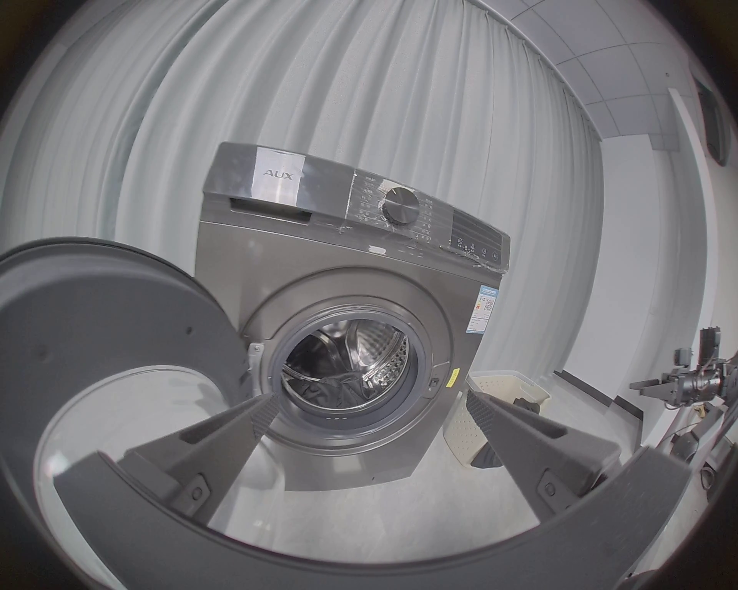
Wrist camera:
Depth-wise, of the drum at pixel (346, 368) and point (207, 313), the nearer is point (207, 313).
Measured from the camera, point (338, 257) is 29.9 centimeters away.
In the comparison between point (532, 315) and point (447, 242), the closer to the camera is point (447, 242).
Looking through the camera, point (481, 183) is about 77.2 centimeters away.
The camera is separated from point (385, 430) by 43.6 centimeters.
